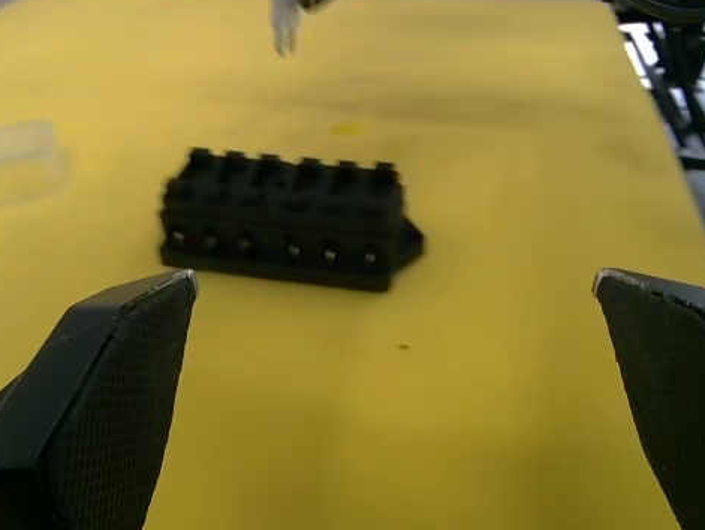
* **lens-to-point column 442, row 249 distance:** 234 mm
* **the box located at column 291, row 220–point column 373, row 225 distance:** 29 mm
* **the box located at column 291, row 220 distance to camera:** 208 mm
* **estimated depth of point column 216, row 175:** 221 mm
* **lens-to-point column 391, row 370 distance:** 188 mm
